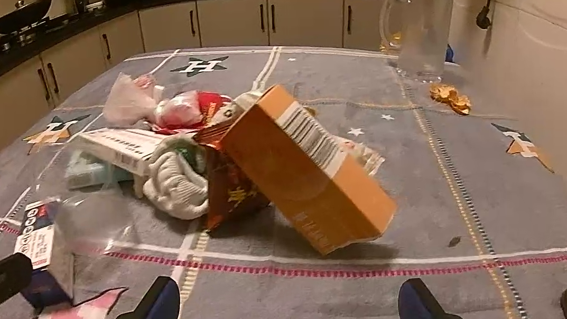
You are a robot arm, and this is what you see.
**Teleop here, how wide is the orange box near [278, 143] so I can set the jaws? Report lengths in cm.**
5 cm

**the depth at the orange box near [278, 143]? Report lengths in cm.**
17 cm

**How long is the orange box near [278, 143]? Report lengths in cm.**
10 cm

